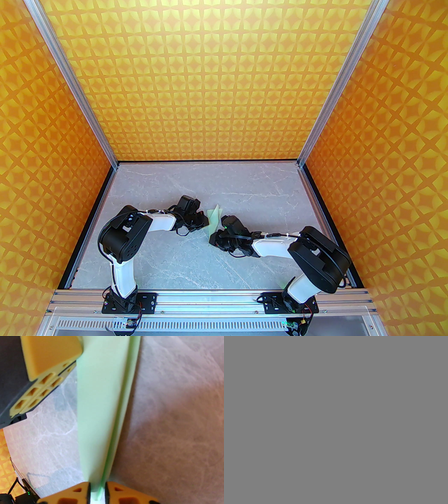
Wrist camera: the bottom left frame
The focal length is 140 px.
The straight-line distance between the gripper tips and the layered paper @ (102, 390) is 0.062m.
